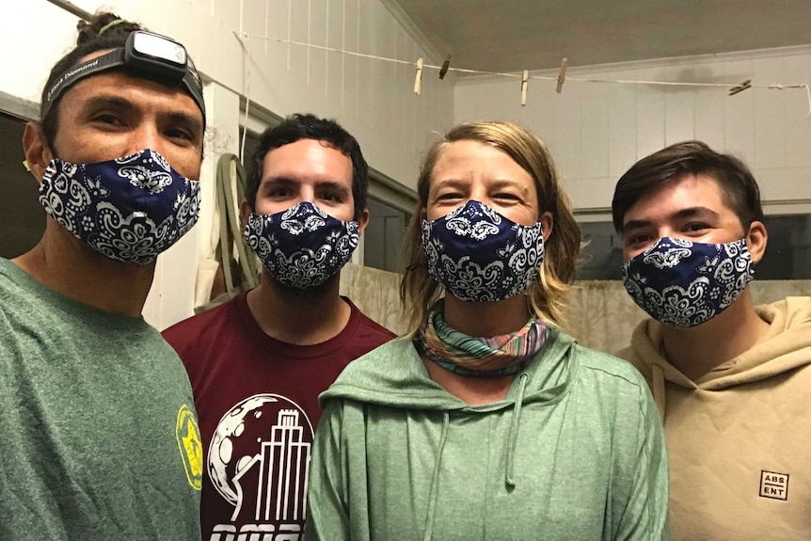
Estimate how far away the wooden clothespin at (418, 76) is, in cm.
207.6
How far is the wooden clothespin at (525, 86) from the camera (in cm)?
217.2
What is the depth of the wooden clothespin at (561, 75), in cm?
216.0
